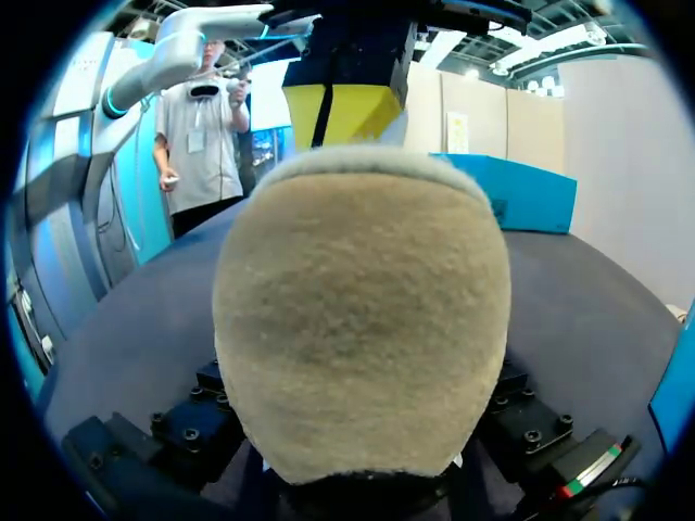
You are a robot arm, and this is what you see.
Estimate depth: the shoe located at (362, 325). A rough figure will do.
Maybe 4 centimetres.
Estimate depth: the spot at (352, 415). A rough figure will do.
Maybe 4 centimetres.
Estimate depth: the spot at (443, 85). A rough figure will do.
Maybe 160 centimetres.
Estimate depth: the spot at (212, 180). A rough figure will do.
Maybe 81 centimetres.
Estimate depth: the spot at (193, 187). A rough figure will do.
Maybe 77 centimetres.
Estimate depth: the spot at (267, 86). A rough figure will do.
Maybe 132 centimetres.
